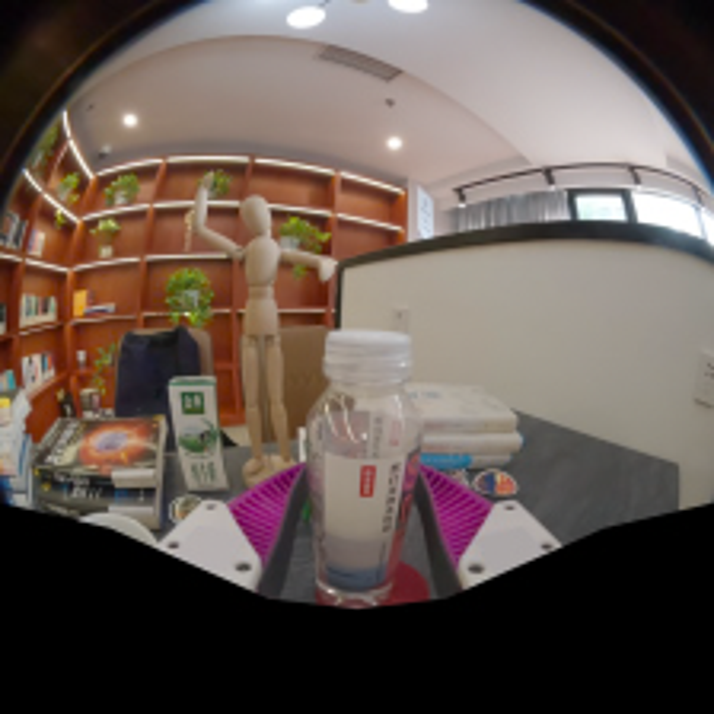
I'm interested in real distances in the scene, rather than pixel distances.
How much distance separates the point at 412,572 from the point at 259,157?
2549mm

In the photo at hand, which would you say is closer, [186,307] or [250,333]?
[250,333]

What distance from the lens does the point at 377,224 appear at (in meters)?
2.38

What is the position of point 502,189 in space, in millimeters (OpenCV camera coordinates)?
(1335, -1545, 1988)

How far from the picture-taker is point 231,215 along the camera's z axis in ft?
6.16

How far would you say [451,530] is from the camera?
0.273 feet

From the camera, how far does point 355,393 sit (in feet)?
0.33

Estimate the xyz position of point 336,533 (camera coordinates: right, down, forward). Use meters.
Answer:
(-0.010, 0.079, 0.104)

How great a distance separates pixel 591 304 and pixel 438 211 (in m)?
2.60

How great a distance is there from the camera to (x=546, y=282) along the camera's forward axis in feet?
1.66

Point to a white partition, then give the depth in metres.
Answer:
(549, 320), 0.509 metres

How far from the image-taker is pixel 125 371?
63.2 centimetres

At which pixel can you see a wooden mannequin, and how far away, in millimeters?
[256,294], 271 millimeters

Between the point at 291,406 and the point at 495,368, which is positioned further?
the point at 291,406

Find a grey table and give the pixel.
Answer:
(594, 479)

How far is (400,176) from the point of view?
7.660ft

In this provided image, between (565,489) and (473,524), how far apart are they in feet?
0.98

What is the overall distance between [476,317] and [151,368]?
37.76 inches

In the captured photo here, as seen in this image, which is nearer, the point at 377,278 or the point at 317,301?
the point at 377,278

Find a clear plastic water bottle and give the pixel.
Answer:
(361, 479)

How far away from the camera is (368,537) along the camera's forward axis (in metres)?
0.10
